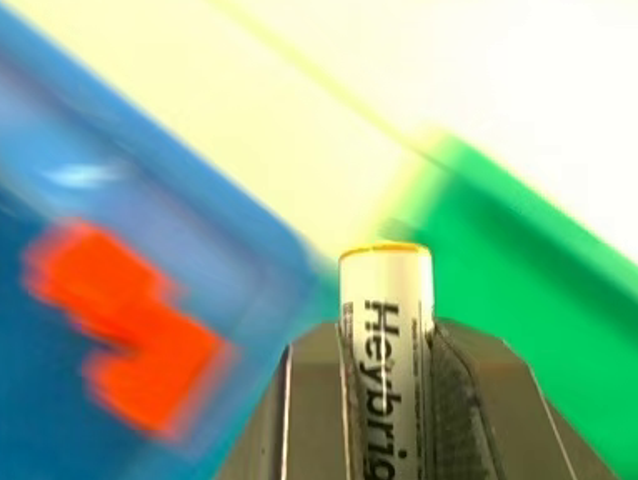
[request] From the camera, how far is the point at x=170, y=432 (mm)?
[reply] 165 millimetres.
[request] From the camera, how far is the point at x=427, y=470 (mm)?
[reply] 84 millimetres.
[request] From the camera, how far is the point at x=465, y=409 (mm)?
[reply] 71 millimetres.
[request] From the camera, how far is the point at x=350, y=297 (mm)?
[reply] 95 millimetres.
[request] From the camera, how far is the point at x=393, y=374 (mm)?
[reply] 87 millimetres.
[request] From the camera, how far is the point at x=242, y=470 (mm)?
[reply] 65 millimetres.
